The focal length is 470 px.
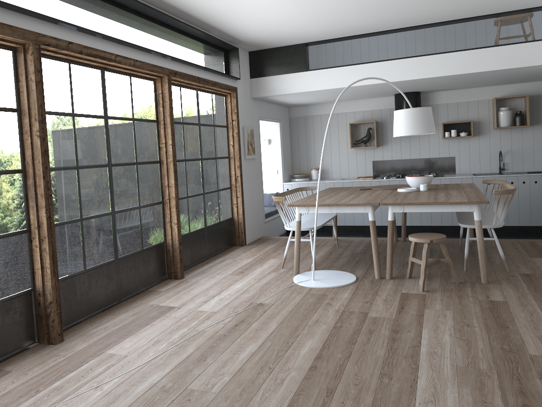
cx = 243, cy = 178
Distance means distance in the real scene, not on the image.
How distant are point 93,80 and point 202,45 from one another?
86.9 inches

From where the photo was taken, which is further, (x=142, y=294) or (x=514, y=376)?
(x=142, y=294)

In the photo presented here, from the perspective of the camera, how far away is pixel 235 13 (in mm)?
5143

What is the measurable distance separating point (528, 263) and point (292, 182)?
4.17m

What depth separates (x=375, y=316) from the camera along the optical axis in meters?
3.56

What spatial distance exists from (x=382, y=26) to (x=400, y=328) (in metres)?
4.19

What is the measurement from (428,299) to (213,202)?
3.04m

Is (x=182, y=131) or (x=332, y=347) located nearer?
(x=332, y=347)

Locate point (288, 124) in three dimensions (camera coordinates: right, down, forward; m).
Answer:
(0.84, -1.01, 8.82)

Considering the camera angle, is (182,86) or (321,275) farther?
(182,86)

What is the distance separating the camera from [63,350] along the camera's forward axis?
10.8 feet

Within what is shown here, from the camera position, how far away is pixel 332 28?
605 cm

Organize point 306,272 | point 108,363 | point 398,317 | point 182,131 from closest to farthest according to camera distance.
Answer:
point 108,363 < point 398,317 < point 306,272 < point 182,131

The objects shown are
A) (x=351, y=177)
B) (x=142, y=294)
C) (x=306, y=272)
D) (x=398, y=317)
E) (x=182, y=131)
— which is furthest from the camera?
(x=351, y=177)

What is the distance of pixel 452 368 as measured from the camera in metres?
2.67

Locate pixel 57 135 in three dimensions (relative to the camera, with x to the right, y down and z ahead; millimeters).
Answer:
(-1467, -333, 3675)

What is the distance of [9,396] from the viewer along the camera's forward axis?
2.67m

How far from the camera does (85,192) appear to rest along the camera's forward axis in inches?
155

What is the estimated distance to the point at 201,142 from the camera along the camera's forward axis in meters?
5.87

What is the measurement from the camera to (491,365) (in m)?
2.68

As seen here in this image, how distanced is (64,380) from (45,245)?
983 millimetres

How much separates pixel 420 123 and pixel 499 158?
11.0 feet

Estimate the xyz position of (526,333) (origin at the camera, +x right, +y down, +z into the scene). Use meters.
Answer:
(1.87, 1.02, 3.09)
